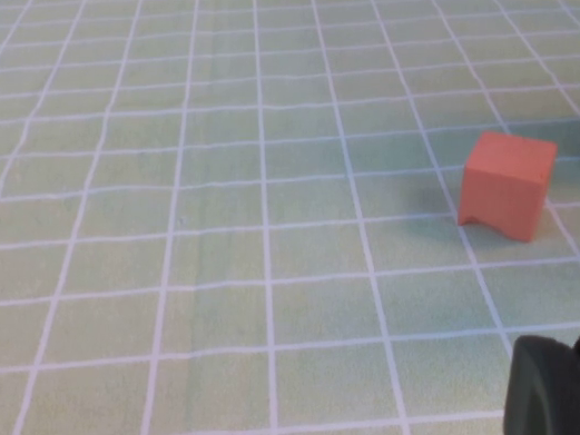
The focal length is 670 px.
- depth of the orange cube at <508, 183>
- Approximately 30.3 centimetres
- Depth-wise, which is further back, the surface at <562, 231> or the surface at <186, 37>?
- The surface at <186, 37>
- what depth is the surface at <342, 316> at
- Approximately 28.9 centimetres
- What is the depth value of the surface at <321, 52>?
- Approximately 48.6 centimetres
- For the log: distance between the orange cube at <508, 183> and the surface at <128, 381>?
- Approximately 18.5 centimetres
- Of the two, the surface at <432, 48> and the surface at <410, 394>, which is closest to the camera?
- The surface at <410, 394>
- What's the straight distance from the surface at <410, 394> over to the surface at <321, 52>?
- Approximately 29.7 centimetres
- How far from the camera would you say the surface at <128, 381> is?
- Approximately 27.0 centimetres
